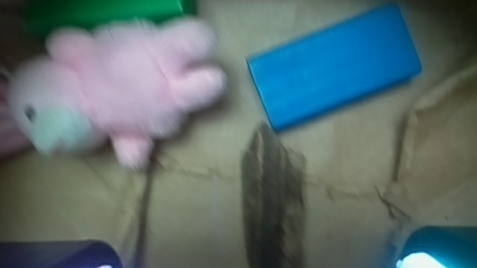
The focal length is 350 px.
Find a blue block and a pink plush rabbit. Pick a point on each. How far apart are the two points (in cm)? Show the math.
Blue block: pixel (338, 65), depth ~ 13.2 cm
Pink plush rabbit: pixel (123, 83), depth ~ 11.5 cm
Difference in the image plane ~ 7.6 cm
Depth difference = 13.2 - 11.5 = 1.7 cm
Distance = sqrt(difference in the image plane**2 + depth difference**2) = sqrt(7.6**2 + 1.7**2) = 7.8 cm
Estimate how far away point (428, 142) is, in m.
0.140
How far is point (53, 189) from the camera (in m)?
0.148
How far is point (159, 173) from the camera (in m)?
0.148
